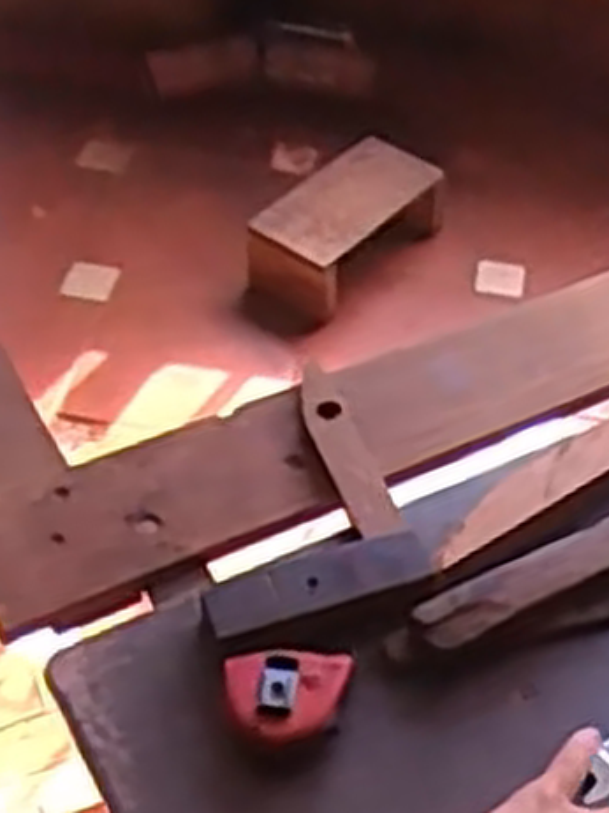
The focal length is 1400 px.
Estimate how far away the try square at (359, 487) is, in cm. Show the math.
Edge pixels: (309, 367), (429, 583)
Actual size ≈ 14.9 cm
Size in the image = √((429 − 309)² + (583 − 367)²) = 247 px
Depth = focal length × actual size ÷ size in the image = 1400 × 14.9 ÷ 247 = 84.5 cm
